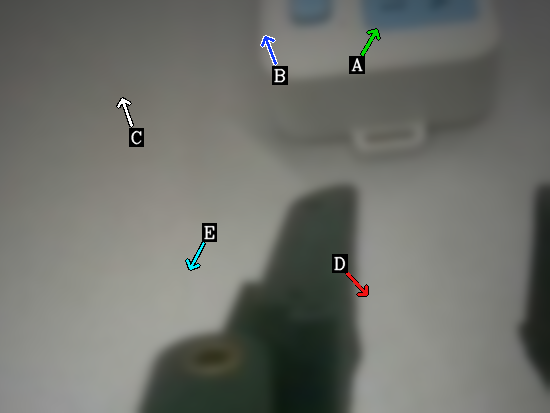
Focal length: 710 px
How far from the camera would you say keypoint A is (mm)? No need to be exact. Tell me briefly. Maybe 206 millimetres.
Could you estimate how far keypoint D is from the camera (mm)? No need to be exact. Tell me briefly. It's about 190 millimetres away.
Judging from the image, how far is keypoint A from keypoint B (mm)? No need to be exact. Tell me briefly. 33 millimetres or so.
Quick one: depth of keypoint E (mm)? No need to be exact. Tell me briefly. I'd say 206 millimetres.
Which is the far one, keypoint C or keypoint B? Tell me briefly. Keypoint C is more distant.
